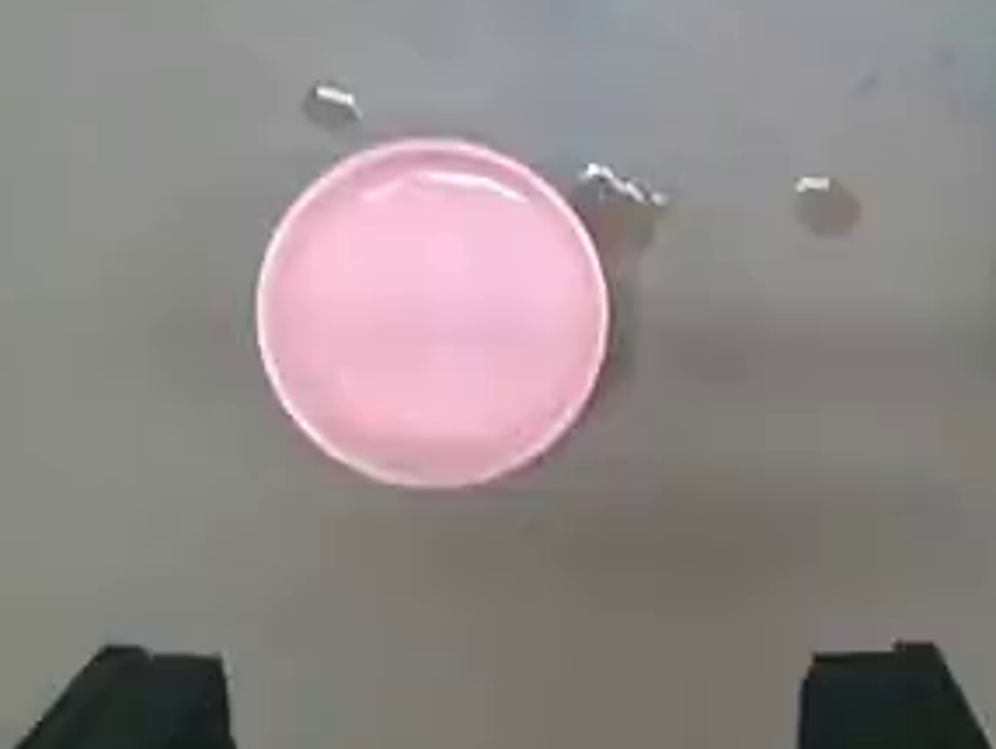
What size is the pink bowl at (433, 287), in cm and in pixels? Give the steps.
Actual size ≈ 13.4 cm
Edge pixels: (259, 313), (607, 313)
Apparent size = 607 - 259 = 348 px
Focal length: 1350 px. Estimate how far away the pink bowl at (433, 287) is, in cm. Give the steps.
Distance = focal length * actual size / apparent size = 1350 * 13.4 / 348 = 52.0 cm
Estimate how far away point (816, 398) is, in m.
0.58
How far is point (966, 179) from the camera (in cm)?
56.8
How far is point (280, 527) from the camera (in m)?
0.58
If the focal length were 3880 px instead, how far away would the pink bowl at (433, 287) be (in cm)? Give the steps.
Distance = focal length * actual size / apparent size = 3880 * 13.4 / 348 = 149.4 cm
